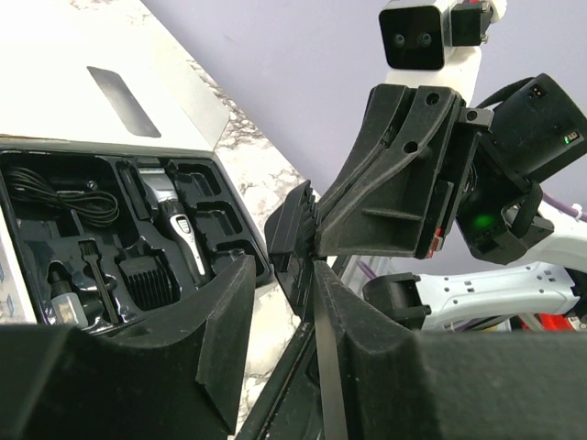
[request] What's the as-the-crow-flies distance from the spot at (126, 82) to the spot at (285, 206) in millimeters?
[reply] Straight line: 492 millimetres.
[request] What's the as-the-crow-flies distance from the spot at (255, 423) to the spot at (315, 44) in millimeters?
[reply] Straight line: 625 millimetres.
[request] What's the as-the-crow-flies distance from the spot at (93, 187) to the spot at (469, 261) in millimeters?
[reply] Straight line: 694 millimetres.
